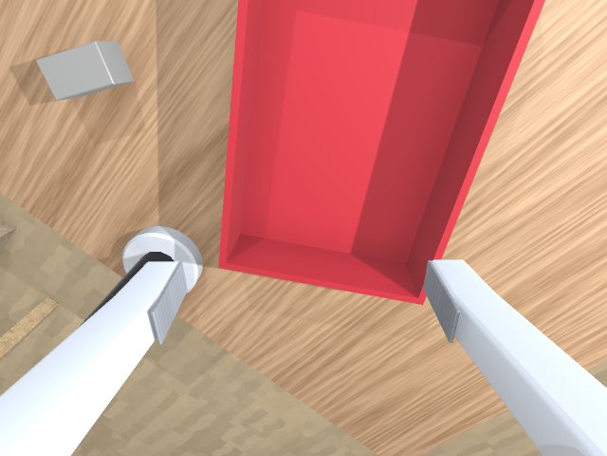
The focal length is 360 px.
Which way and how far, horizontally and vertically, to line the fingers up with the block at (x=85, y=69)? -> Move 190mm to the left and 39mm up.
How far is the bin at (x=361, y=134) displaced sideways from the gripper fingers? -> 56mm to the right or so.
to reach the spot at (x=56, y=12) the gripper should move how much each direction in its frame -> Estimate: 226mm to the left, 84mm up and 293mm forward.
